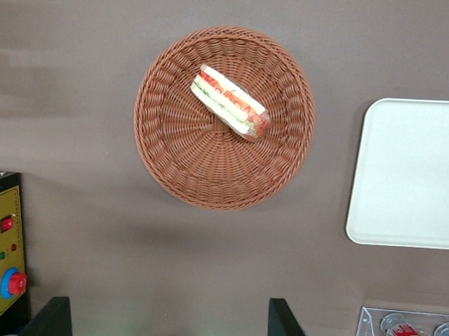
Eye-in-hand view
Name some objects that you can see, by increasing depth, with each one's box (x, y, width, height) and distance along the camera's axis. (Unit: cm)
1. wrapped sandwich: [191, 64, 81, 77]; 48.1 cm
2. brown wicker basket: [134, 27, 181, 183]; 60.5 cm

